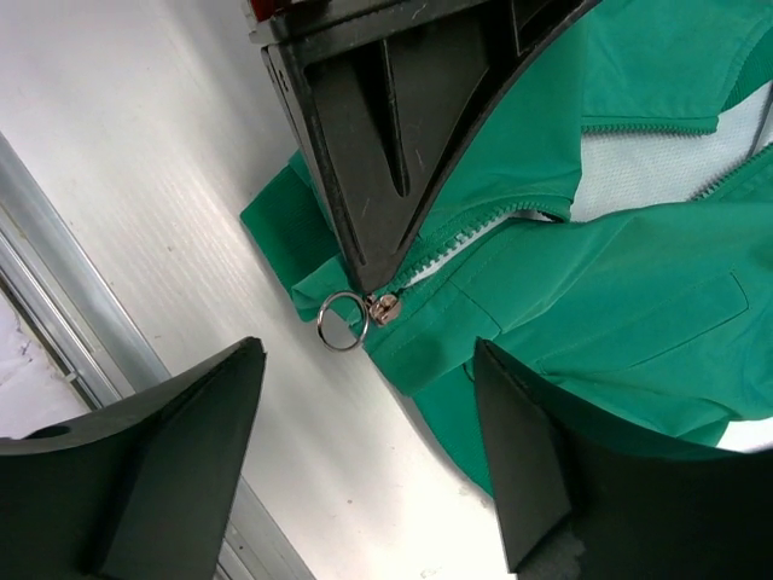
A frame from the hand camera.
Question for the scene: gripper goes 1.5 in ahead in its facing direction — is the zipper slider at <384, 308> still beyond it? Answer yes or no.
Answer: no
